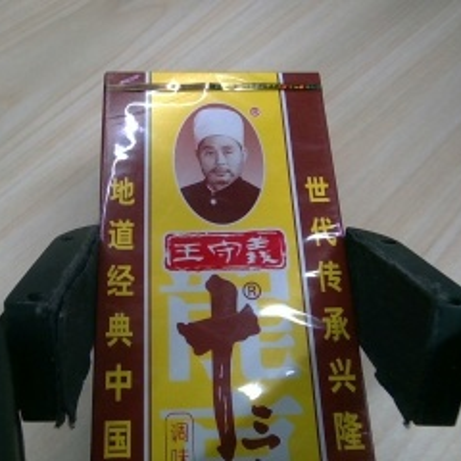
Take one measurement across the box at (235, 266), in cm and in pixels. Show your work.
Physical span: about 5.0 cm
Edges: (100, 266), (346, 266)
Apparent span = 346 - 100 = 246 px
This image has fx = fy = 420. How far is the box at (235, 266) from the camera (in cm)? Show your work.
Depth = focal length * physical span / apparent span = 420 * 5.0 / 246 = 8.5 cm
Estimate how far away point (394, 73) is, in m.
0.17
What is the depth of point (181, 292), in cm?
8.3
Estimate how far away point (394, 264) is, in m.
0.07
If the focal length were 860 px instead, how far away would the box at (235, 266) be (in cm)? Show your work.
Depth = focal length * physical span / apparent span = 860 * 5.0 / 246 = 17.5 cm
